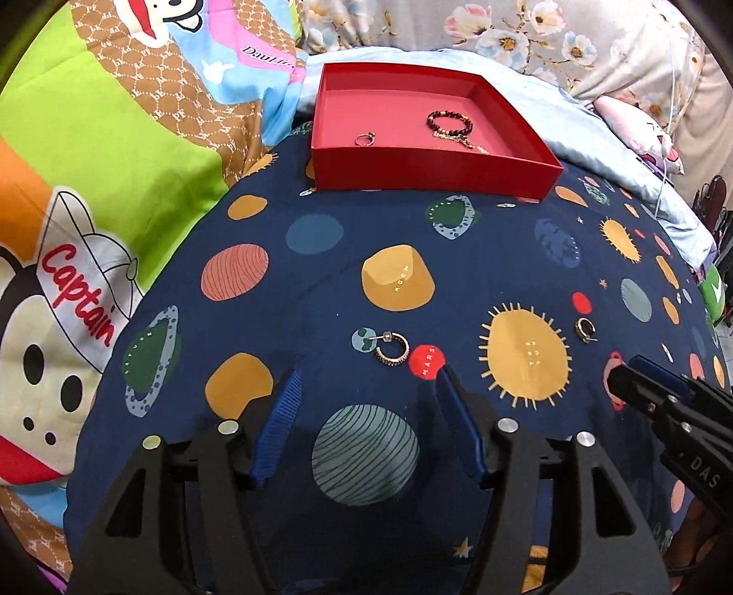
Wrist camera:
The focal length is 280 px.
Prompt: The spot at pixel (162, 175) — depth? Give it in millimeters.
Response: 161 millimetres

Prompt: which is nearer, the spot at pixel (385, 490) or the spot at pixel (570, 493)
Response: the spot at pixel (570, 493)

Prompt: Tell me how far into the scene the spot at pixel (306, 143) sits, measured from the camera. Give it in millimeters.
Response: 300 millimetres

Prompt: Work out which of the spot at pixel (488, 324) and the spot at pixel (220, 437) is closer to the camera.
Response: the spot at pixel (220, 437)

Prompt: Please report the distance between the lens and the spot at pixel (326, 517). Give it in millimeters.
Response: 92 millimetres

